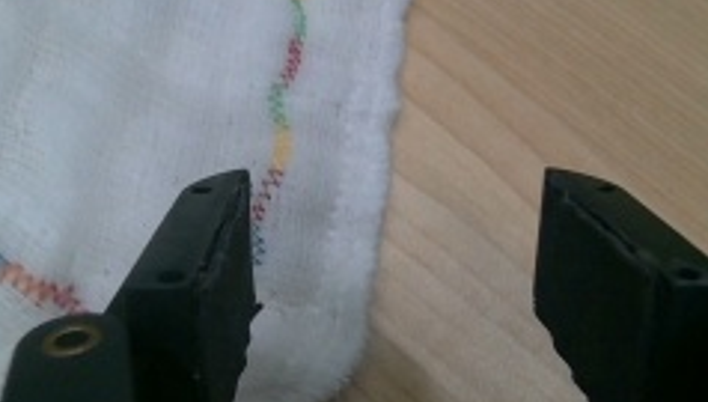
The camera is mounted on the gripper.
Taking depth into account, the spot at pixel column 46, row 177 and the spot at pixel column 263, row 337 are 6 cm apart.
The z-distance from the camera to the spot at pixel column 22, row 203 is 13 cm.
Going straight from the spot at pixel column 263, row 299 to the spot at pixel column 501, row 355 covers 5 cm.
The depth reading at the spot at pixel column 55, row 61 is 14 cm.
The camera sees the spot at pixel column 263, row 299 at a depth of 13 cm.
